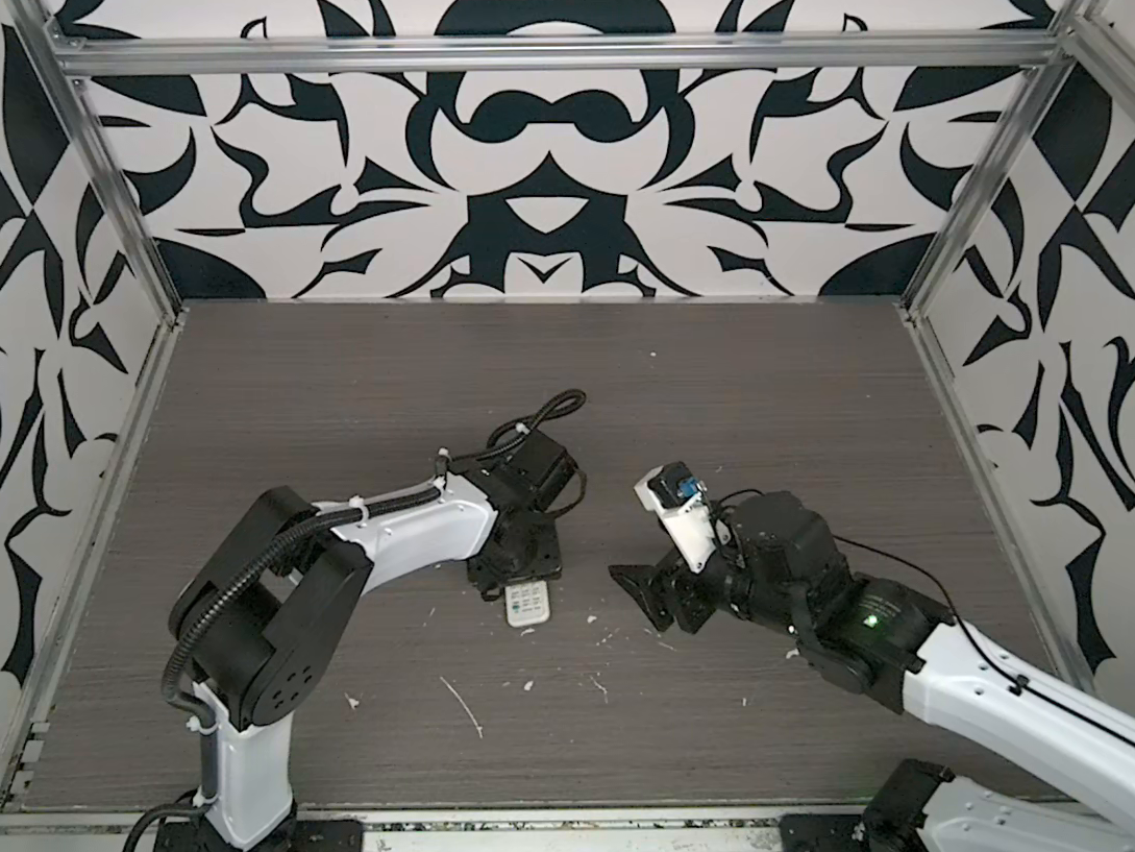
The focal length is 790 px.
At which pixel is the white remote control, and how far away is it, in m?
(527, 607), 0.897 m
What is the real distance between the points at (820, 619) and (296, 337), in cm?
90.9
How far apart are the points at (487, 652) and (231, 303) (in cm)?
69.0
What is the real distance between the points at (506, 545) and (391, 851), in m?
0.33
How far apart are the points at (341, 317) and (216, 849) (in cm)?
74.9
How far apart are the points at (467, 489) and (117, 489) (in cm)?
65.0
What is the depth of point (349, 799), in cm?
79.3
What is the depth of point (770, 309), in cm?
126.7
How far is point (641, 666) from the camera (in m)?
0.88
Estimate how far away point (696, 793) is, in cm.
80.0
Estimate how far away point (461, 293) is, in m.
1.26
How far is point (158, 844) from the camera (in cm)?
75.6
